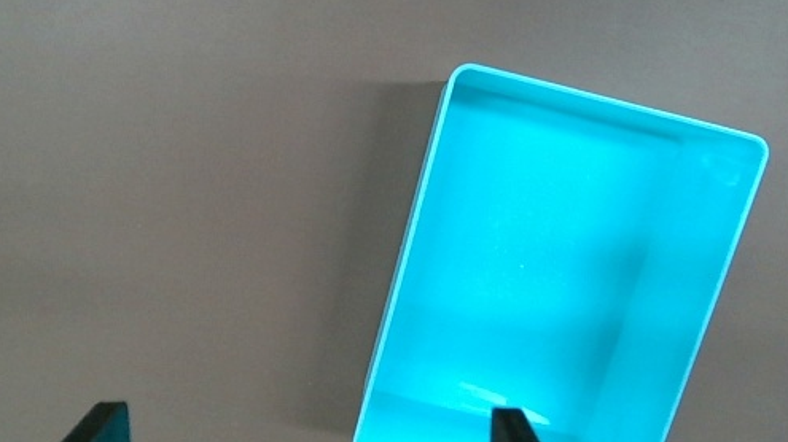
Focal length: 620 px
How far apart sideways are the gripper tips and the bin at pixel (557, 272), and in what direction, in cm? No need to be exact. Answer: Estimate: 20cm right.
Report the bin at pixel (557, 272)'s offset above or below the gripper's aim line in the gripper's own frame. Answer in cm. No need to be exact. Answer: You'd move 6cm down.
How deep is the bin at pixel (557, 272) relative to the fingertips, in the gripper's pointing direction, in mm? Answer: 398mm from the fingertips.
